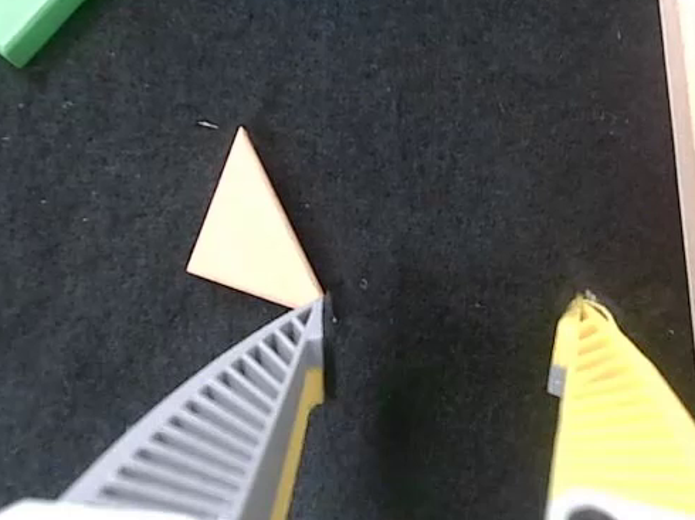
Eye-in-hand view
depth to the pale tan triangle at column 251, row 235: 14.2 centimetres
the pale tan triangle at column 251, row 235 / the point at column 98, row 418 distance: 5.2 centimetres
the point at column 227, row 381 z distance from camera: 10.6 centimetres
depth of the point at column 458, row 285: 14.6 centimetres
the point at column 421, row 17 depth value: 15.6 centimetres
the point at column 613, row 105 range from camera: 15.0 centimetres
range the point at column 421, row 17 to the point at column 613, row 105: 5.1 centimetres
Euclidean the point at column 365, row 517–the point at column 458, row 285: 5.3 centimetres
